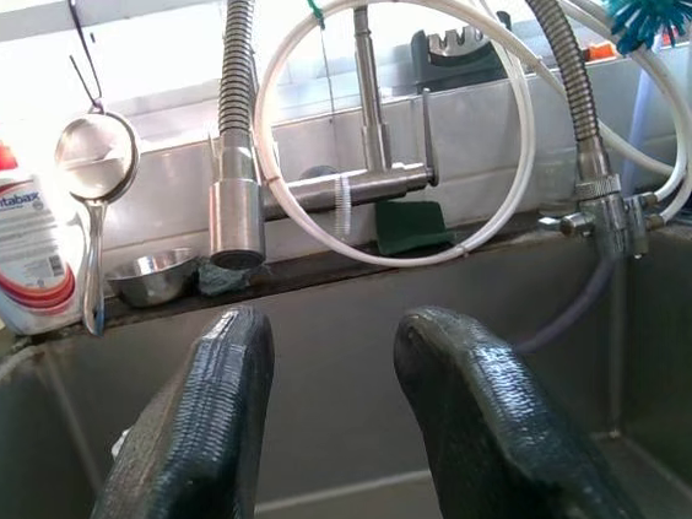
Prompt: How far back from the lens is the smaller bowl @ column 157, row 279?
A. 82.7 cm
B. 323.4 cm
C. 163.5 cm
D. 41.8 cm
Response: D. 41.8 cm

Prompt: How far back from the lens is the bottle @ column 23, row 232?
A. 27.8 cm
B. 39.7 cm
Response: B. 39.7 cm

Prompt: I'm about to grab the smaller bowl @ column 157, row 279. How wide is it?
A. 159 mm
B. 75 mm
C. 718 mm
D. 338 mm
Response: B. 75 mm

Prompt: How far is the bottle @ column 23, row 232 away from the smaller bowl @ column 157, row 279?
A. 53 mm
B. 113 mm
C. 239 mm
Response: B. 113 mm

